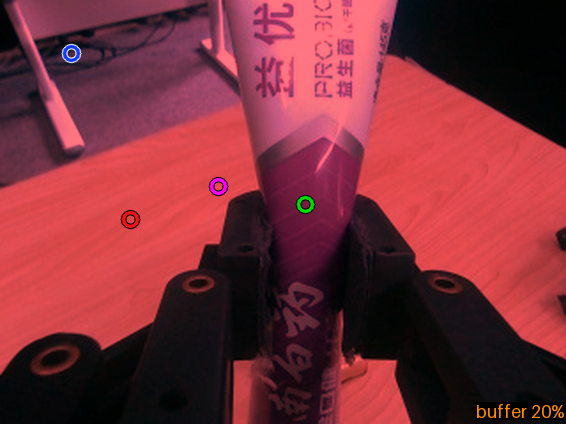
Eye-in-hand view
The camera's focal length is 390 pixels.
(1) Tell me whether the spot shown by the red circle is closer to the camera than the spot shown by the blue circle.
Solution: yes
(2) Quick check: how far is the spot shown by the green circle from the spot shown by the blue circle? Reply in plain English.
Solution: Measured in 3D, the distance from the spot shown by the green circle to the spot shown by the blue circle is 212.8 cm.
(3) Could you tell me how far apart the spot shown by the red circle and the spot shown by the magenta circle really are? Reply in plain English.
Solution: The distance separating the spot shown by the red circle and the spot shown by the magenta circle is roughly 9.4 cm.
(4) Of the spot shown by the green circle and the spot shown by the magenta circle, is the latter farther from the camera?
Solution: yes
